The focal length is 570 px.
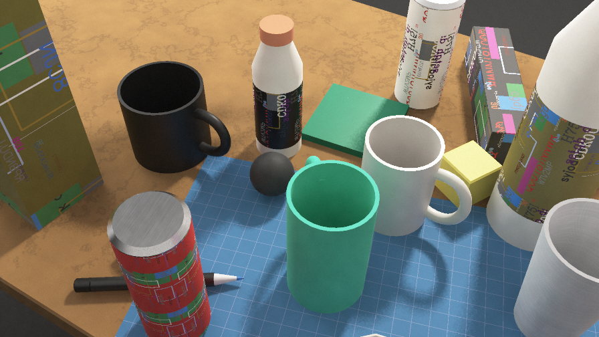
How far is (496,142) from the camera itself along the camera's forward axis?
55.9cm

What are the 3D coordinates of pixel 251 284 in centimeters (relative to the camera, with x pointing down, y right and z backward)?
(9.9, -4.1, -48.5)

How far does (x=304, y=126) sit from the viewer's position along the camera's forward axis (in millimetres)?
620

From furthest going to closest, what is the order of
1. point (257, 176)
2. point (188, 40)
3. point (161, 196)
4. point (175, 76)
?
point (188, 40)
point (175, 76)
point (257, 176)
point (161, 196)

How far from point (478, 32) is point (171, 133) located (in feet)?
1.23

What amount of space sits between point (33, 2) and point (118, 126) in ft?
0.71

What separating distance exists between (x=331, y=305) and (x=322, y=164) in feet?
0.38

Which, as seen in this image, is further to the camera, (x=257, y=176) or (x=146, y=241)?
(x=257, y=176)

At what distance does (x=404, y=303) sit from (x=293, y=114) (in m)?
0.20

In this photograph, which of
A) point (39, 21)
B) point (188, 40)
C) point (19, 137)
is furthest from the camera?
point (188, 40)

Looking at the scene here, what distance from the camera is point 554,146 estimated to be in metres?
0.43

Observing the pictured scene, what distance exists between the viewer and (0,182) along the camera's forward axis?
1.649 feet

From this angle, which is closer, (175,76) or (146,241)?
(146,241)

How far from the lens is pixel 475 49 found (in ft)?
2.13

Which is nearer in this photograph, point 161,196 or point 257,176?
point 161,196

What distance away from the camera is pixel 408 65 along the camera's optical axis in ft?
1.98

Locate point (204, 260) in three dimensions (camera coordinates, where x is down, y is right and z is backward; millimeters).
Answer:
(81, -83, -501)

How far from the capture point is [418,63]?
0.59 meters

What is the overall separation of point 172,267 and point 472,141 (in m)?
0.32

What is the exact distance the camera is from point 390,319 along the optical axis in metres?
0.46

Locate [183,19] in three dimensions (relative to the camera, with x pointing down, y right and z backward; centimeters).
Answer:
(-19.8, -15.4, -75.9)

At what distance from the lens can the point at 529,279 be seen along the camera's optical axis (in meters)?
0.42

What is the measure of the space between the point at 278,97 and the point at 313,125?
9.3 centimetres
